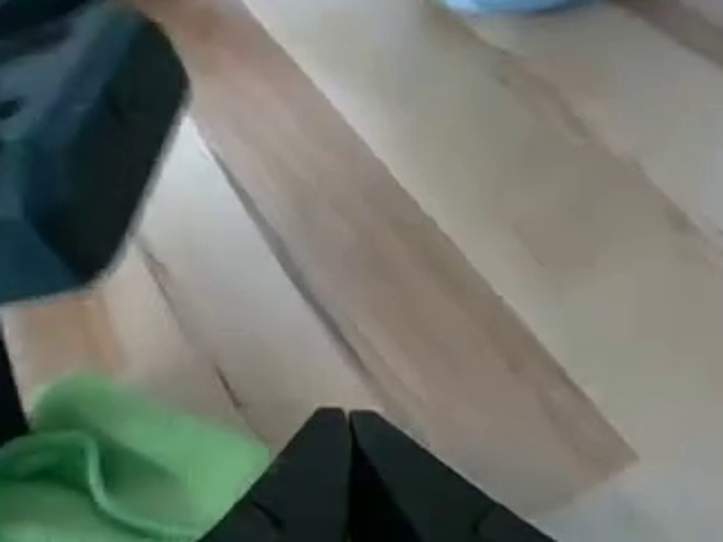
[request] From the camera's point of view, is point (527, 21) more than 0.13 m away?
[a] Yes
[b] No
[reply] [a]
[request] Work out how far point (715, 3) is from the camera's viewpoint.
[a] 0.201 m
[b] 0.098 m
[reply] [a]
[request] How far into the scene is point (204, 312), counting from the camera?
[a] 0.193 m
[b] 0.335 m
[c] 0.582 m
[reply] [a]
